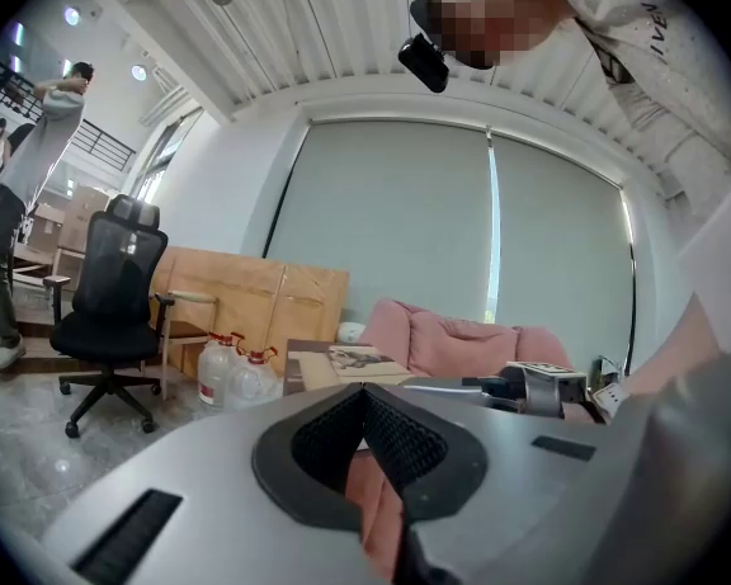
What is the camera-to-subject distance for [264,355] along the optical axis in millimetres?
817

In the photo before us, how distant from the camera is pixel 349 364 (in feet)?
0.81

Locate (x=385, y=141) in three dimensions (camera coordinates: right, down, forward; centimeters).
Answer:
(17.3, -128.5, 137.4)

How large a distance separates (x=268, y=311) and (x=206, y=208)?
1.25 metres

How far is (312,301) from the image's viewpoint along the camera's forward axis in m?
1.02

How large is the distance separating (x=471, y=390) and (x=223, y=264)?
1495 mm

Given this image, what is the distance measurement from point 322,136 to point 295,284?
4.964ft

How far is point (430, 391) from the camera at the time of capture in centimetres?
15.0

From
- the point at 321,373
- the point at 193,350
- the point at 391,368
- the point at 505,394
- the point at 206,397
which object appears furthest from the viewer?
the point at 193,350

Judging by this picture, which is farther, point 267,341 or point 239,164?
point 239,164

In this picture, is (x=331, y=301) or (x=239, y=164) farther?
(x=239, y=164)

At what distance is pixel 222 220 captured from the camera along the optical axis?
1.27 metres

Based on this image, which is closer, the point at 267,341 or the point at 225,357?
the point at 225,357

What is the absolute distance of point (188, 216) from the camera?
1.38 meters

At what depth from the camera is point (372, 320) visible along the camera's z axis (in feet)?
1.76

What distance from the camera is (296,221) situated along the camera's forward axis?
1.41m

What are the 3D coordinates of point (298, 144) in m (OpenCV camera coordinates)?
(-0.628, -1.420, 1.493)

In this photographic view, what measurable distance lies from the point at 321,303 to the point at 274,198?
1.07 metres

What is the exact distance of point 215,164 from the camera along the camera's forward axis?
1421 millimetres

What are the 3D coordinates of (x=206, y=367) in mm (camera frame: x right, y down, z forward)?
(-810, 385, 767)

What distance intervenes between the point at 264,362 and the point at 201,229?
1.40m

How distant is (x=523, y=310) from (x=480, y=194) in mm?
864

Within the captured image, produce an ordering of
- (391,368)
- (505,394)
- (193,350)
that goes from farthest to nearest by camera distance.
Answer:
1. (193,350)
2. (391,368)
3. (505,394)
